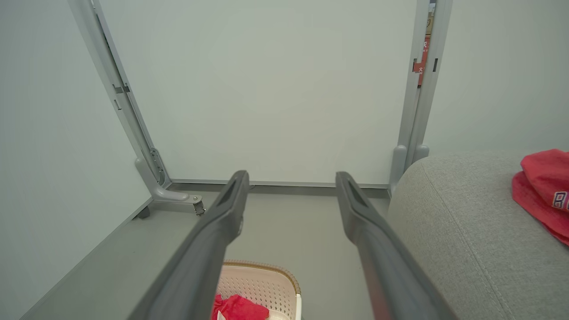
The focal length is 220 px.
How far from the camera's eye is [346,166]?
0.793 meters

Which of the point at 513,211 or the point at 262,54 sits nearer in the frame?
the point at 513,211

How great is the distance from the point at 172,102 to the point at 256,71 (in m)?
0.352

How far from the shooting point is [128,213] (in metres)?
0.773

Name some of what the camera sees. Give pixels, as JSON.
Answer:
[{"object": "red garment", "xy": [545, 191]}]

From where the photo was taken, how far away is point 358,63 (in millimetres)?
632

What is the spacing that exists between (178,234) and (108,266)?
239mm

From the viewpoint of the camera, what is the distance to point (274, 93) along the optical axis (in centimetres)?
72.0

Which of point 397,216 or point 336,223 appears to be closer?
point 397,216

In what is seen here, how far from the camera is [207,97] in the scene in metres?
0.771

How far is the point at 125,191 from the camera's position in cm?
76.2

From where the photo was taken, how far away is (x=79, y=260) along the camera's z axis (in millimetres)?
611

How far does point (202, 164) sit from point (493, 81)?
1.019 metres

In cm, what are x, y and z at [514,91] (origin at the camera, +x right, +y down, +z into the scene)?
(65.1, -19.2, 58.2)

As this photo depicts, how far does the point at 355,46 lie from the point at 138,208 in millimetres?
932

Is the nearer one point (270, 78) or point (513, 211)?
point (513, 211)

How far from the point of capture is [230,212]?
0.277ft

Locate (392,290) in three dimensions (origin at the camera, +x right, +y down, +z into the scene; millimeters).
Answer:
(29, 35, 57)
